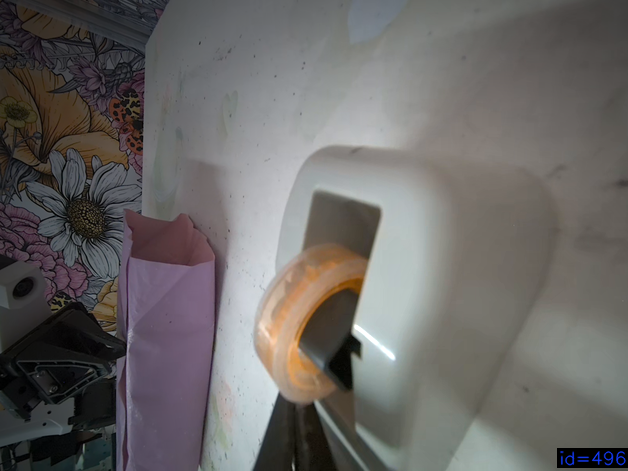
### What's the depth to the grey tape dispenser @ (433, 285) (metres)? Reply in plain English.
0.049 m, roughly.

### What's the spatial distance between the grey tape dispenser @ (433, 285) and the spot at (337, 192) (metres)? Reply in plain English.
approx 0.029 m

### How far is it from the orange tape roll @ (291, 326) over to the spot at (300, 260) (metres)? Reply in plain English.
Roughly 0.016 m.

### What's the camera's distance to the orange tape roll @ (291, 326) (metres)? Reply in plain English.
Its depth is about 0.065 m.

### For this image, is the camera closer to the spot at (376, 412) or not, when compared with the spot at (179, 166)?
yes

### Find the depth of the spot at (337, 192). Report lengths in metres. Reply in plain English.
Looks like 0.065 m.

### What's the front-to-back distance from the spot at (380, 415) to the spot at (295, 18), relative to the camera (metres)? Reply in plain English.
It's 0.102 m deeper.

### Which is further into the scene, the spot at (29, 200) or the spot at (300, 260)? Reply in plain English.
The spot at (29, 200).

